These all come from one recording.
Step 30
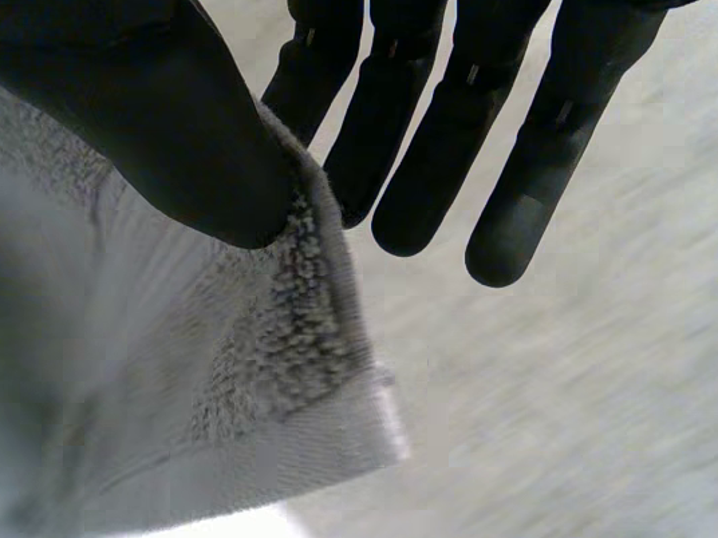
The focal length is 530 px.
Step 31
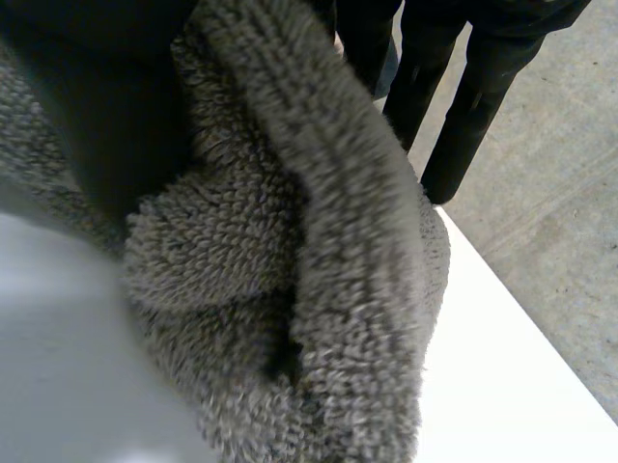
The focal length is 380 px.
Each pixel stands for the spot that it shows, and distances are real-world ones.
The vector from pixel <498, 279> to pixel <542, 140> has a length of 238 millimeters.
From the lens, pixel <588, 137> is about 576 millimeters away.
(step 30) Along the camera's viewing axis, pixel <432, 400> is 577 millimeters out.
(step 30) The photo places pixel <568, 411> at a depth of 564 millimeters.
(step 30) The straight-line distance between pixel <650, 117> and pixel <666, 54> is 67 millimeters.
